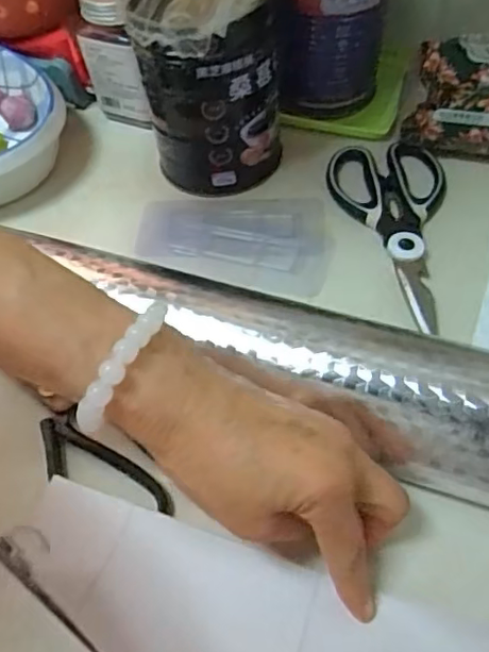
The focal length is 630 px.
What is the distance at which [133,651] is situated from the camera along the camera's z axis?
0.29 m

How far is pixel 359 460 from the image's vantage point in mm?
286

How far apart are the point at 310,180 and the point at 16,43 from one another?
29.3 cm

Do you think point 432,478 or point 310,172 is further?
point 310,172

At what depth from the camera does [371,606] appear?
0.30 metres

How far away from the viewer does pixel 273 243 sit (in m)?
0.45

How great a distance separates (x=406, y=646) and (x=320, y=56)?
40.9 cm

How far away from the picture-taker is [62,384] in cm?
26.2

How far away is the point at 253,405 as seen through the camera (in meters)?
0.28

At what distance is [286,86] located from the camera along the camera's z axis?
1.666ft

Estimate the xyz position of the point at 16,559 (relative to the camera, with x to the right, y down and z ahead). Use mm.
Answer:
(-91, 93, 259)

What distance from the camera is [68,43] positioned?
53.9cm

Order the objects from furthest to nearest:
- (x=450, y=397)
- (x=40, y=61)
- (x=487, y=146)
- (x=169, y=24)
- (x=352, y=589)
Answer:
(x=40, y=61) > (x=487, y=146) > (x=169, y=24) > (x=450, y=397) > (x=352, y=589)

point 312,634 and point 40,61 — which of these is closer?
point 312,634

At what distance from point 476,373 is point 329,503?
114mm

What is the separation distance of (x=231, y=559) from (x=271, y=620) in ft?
0.11

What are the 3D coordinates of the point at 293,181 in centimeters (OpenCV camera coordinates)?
(3.9, -11.5, 49.0)

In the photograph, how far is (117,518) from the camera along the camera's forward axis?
12.90 inches

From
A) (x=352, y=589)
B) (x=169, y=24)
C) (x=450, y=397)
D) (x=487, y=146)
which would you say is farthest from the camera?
(x=487, y=146)

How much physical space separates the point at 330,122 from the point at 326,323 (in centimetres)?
25.0

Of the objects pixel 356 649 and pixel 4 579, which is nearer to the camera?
pixel 356 649

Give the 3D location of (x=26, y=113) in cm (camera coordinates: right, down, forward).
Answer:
(-18.5, -18.1, 52.8)

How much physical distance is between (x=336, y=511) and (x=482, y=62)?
347 mm
